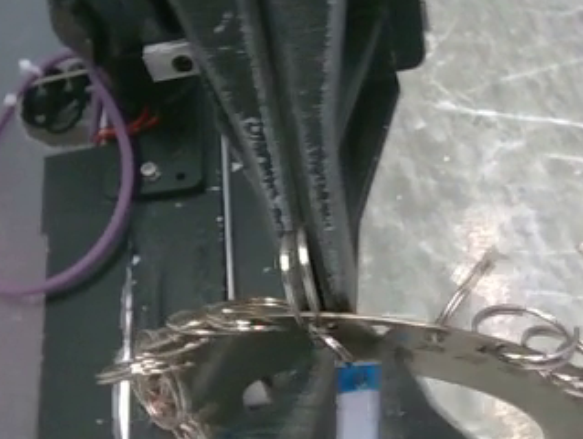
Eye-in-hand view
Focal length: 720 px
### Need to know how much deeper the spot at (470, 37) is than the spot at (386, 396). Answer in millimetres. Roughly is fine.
435 mm

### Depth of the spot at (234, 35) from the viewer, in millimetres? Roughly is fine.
149 mm

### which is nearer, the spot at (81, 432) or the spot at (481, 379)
the spot at (481, 379)

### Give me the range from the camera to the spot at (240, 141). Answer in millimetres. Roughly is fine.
154 mm

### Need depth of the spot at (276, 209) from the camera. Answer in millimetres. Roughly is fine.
151 mm

